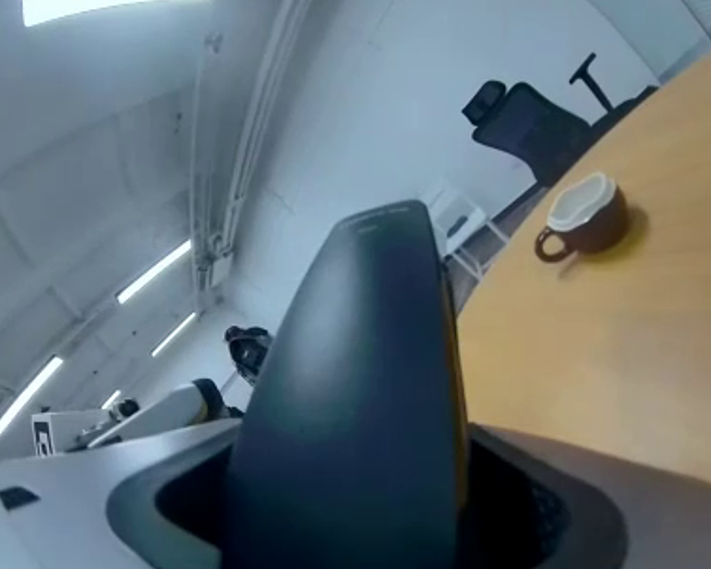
Input: Ranking the point at (210, 55) and the point at (536, 100) by distance from the camera, which comes out farther?
Output: point at (210, 55)
Input: What depth would a depth sensor at the camera report for the point at (521, 61) (feet)? Digits only.
Output: 5.4
Input: How far does the point at (289, 162) sit from the point at (536, 100) (feet)? Digits only.
Output: 9.6
Input: So how far away from us is the point at (315, 74) in this picture (feet)? Digits only.
Output: 8.4
Input: Would you say the point at (289, 162) or the point at (304, 255) is farther from the camera?
Output: point at (304, 255)
Input: In this picture, how far from the camera is the point at (219, 266) (feet)? Digits only.
Output: 17.0
